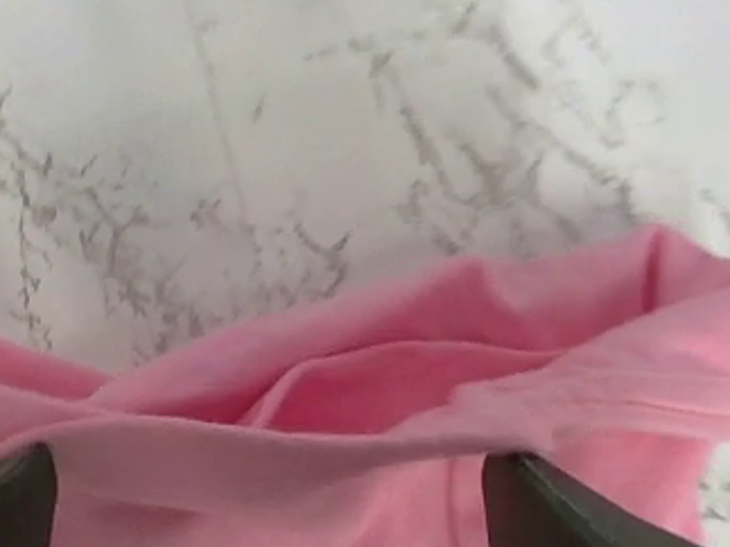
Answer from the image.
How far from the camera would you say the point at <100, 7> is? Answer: Its depth is about 6.8 in.
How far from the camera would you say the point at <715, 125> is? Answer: Its depth is about 8.7 in.
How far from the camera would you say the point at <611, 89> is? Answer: Its depth is about 8.3 in.
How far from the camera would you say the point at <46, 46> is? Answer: Its depth is about 6.6 in.
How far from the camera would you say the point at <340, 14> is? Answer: Its depth is about 7.4 in.
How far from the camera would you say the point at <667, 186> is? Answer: Its depth is about 8.5 in.
